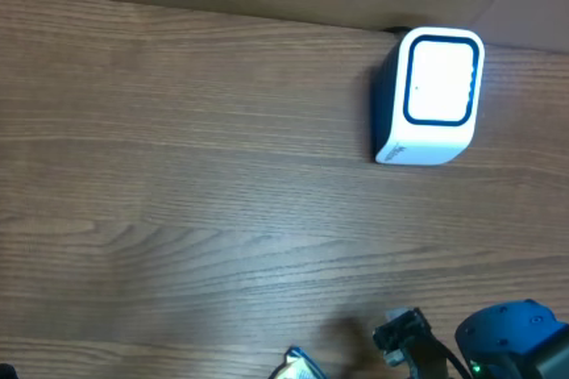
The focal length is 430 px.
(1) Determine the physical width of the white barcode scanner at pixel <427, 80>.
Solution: 107 mm
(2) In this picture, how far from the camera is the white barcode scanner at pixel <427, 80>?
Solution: 417 mm
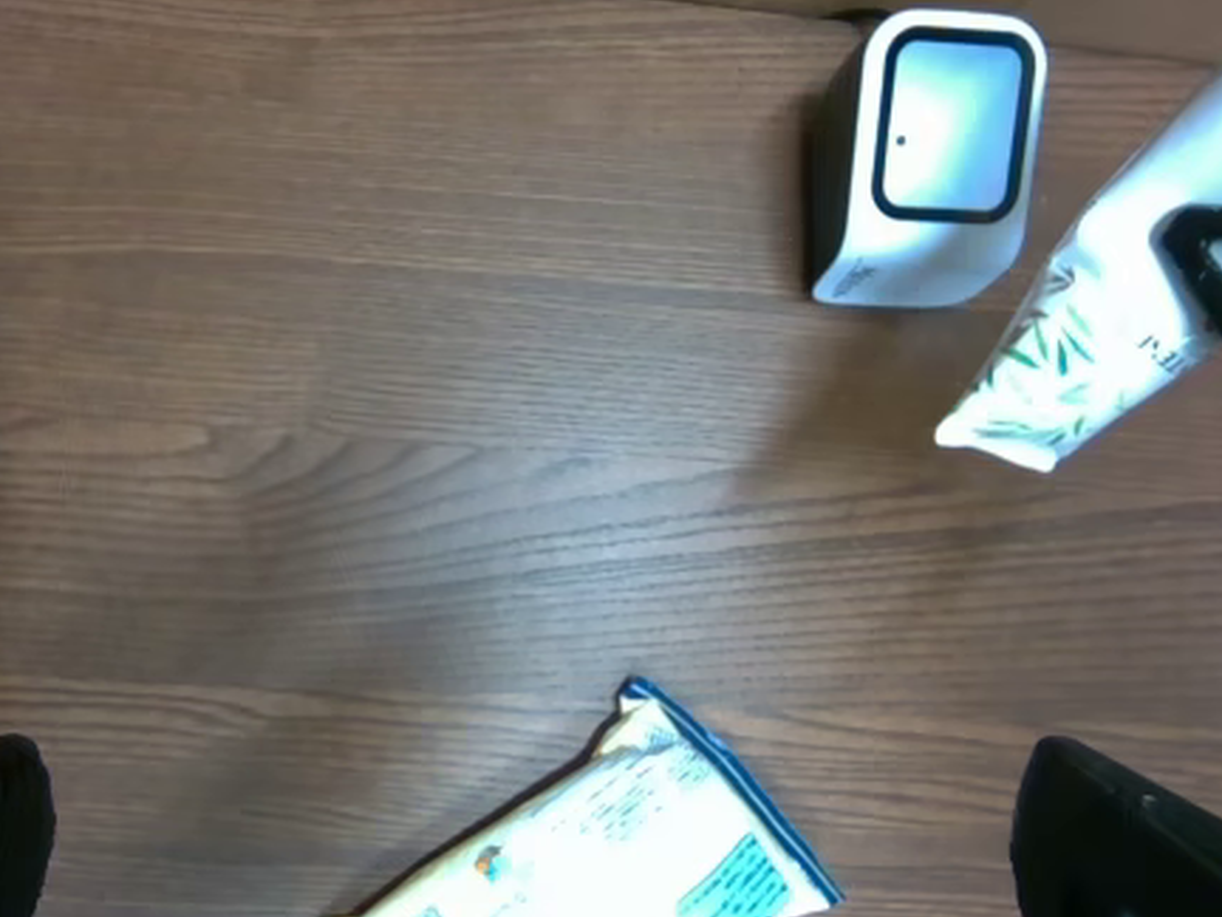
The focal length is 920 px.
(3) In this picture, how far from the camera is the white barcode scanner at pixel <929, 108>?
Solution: 416 mm
